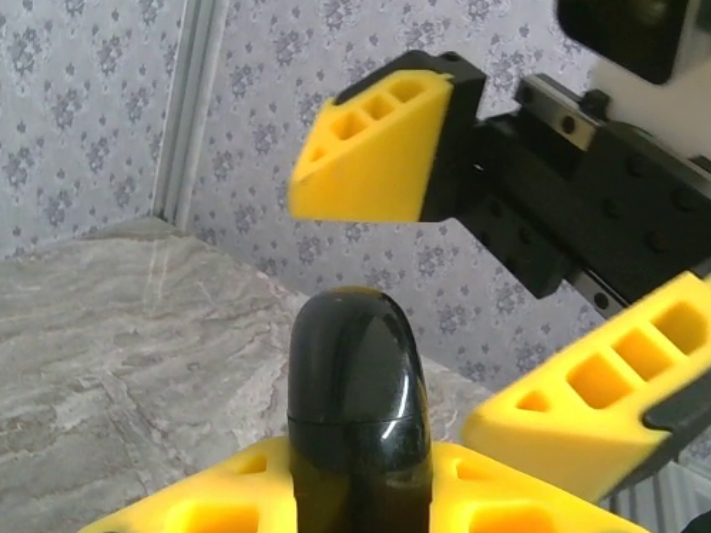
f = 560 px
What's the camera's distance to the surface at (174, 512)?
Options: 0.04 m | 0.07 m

0.07 m

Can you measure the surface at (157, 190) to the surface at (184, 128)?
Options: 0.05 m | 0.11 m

0.11 m

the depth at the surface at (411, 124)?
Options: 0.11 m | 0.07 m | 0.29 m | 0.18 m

0.18 m

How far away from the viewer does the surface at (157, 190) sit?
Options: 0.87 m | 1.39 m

0.87 m

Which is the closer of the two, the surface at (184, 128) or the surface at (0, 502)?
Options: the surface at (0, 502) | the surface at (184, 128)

the surface at (0, 502)

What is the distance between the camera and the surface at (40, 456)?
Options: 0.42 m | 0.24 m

0.42 m

